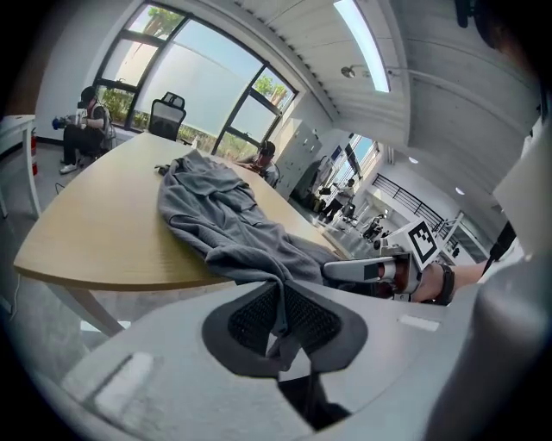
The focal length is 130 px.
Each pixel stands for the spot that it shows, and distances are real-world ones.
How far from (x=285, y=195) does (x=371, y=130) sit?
2.372 metres

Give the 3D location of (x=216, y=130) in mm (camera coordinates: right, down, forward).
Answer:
(-1136, -1592, 2003)

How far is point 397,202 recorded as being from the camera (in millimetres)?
4930

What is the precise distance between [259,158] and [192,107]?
1.661 meters

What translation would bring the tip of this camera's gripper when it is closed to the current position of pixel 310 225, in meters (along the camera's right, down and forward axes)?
(0.192, -0.001, 0.680)

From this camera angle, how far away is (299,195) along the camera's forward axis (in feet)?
11.329

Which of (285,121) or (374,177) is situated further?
(374,177)

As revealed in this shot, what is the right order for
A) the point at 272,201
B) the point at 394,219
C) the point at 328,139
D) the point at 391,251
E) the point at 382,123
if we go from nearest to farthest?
the point at 391,251 < the point at 272,201 < the point at 382,123 < the point at 328,139 < the point at 394,219

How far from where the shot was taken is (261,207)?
1.952ft

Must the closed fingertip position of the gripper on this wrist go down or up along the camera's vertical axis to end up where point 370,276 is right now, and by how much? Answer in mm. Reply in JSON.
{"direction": "down", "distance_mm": 23}

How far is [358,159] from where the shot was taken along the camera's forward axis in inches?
192.33

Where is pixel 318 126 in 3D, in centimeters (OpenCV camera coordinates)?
(96.5, -215.0, 264.0)

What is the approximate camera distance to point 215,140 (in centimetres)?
212.1

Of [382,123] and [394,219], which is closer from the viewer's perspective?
[382,123]

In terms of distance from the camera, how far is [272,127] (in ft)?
8.013

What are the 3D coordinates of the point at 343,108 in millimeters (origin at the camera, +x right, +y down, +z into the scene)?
(1473, -2423, 2228)

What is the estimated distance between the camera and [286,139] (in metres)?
2.152

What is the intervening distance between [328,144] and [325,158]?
1.535ft

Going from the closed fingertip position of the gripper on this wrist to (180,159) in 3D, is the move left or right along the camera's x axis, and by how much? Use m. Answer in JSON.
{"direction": "left", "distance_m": 0.371}

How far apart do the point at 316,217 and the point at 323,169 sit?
1304 millimetres

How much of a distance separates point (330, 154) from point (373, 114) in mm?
1744

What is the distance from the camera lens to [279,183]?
2.631 meters

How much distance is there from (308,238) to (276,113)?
281.7 centimetres

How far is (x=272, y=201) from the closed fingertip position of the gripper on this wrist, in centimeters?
66.0

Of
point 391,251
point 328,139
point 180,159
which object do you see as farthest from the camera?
point 328,139

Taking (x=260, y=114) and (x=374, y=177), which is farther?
(x=374, y=177)

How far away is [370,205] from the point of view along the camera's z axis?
5832mm
